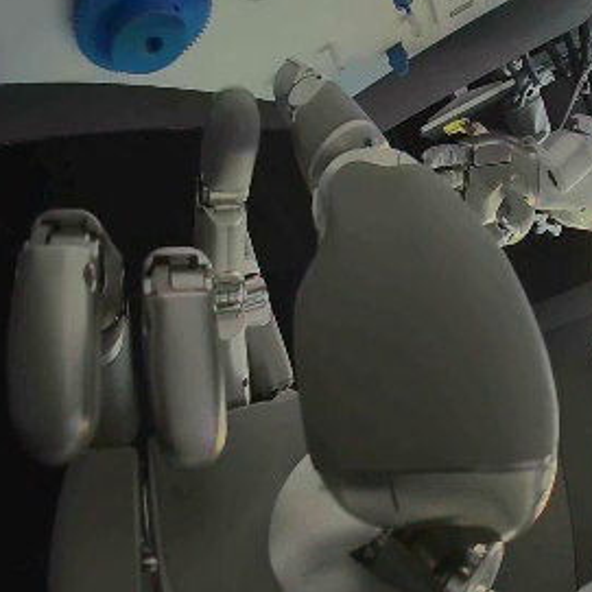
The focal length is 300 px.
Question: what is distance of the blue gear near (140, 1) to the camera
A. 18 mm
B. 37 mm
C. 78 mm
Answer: C

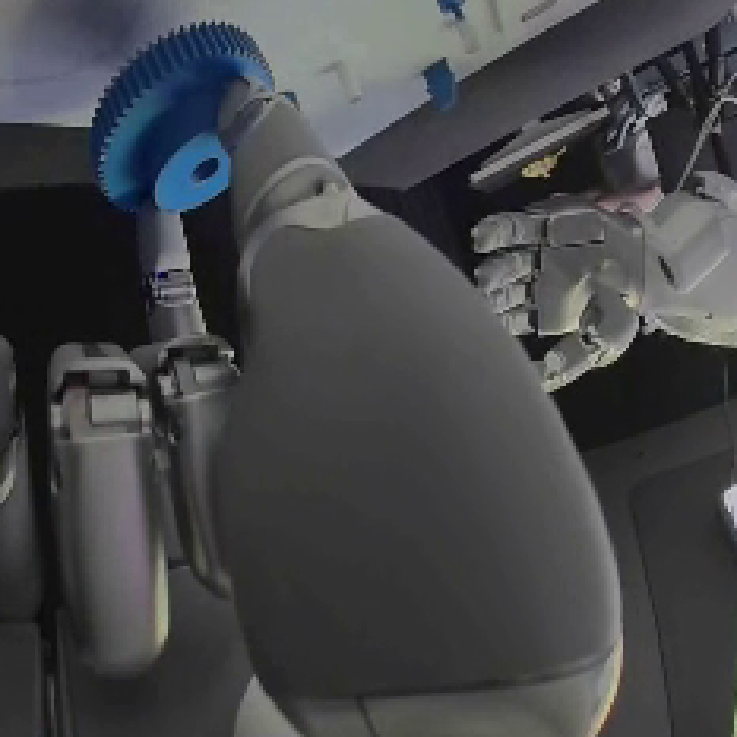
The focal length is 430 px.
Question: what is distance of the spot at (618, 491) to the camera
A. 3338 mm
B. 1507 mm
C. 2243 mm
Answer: C

